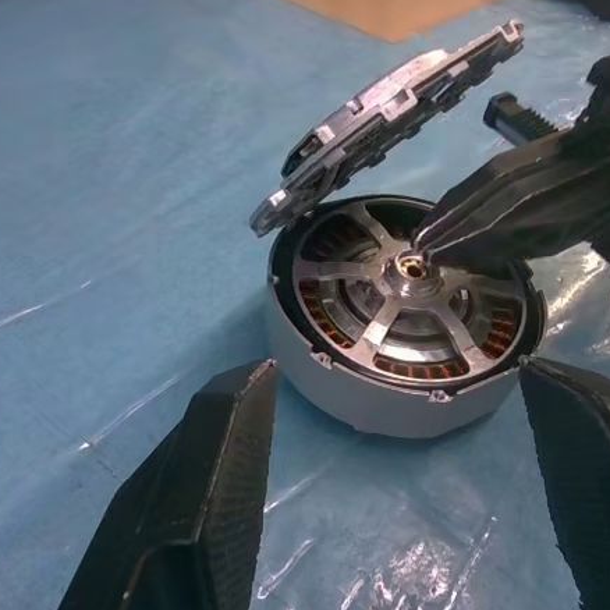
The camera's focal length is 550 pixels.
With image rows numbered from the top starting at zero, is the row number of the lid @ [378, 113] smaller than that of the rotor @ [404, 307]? Yes.
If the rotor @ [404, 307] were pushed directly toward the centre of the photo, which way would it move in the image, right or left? Left.
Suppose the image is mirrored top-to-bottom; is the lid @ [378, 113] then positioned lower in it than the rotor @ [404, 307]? Yes.
